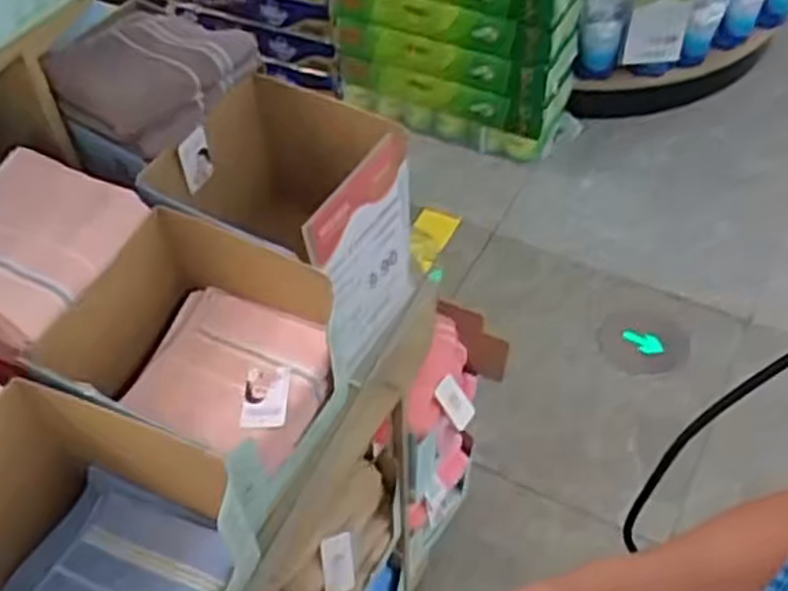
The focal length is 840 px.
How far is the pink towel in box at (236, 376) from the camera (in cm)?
80.5
